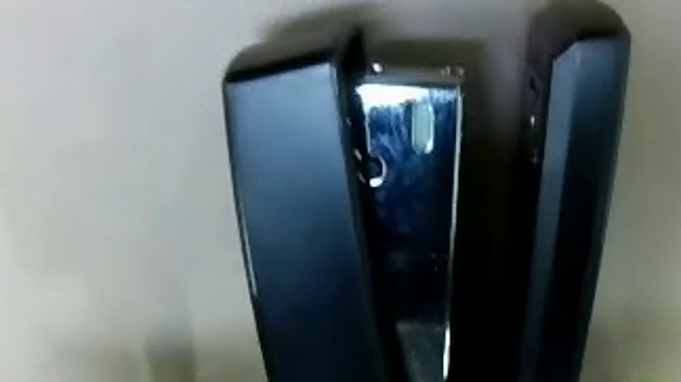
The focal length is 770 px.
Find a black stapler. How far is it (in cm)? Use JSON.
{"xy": [421, 355], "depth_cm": 11.8}
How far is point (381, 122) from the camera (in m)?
0.106
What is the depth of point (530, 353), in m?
0.110
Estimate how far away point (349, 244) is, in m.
0.106
